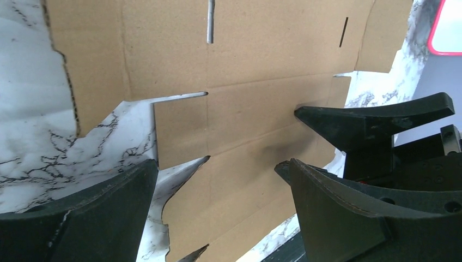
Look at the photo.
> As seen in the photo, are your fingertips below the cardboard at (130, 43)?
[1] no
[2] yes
[2]
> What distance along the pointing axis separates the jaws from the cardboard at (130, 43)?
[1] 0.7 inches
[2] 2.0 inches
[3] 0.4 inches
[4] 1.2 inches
[4]
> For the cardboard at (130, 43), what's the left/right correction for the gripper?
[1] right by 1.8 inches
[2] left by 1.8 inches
[2]
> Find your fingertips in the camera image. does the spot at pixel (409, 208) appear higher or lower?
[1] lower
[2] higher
[1]
